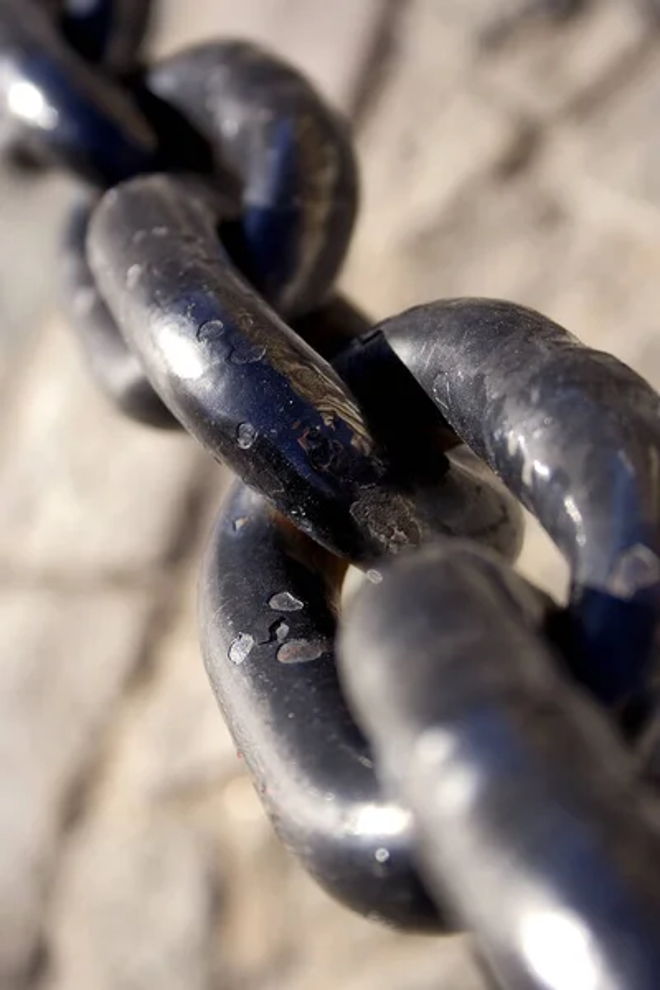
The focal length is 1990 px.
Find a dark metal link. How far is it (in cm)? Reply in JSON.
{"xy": [302, 710], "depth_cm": 19.8}
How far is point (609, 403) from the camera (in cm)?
18.6
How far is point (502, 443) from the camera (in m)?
0.192
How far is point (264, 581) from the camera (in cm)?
21.9
